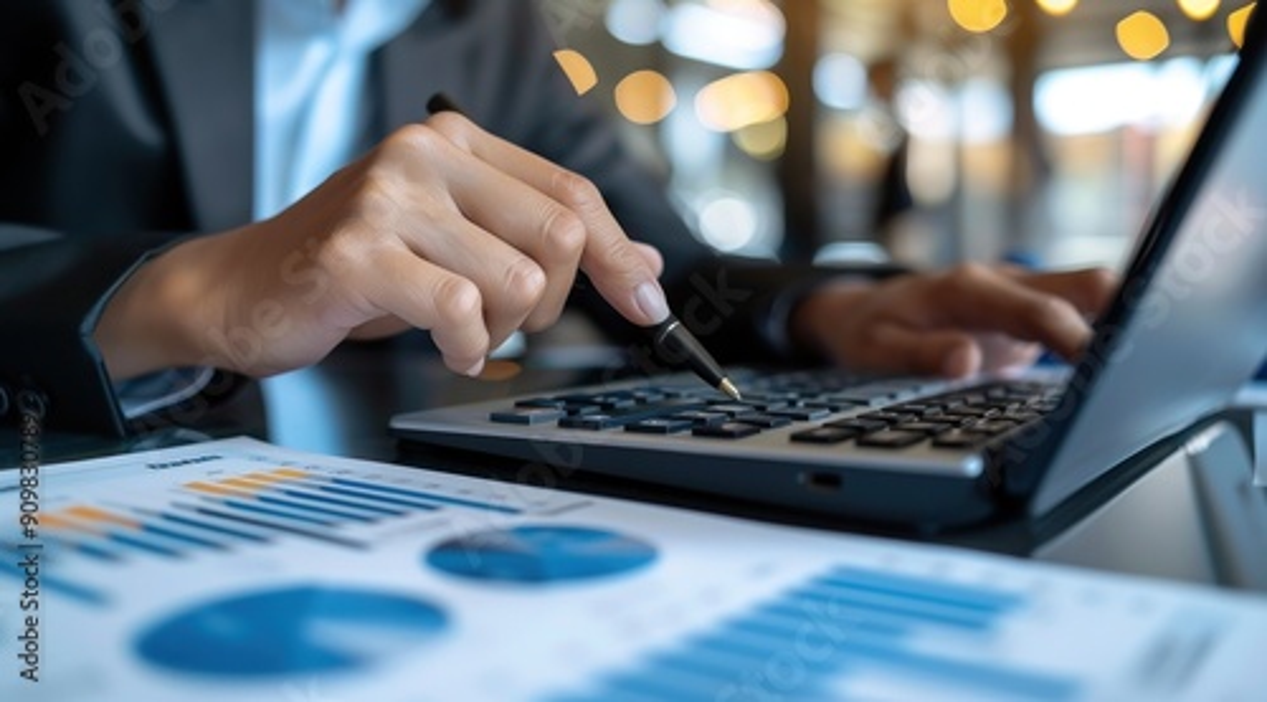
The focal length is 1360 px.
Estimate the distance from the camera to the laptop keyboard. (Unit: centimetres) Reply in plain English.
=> Roughly 56 centimeters from the viewpoint.
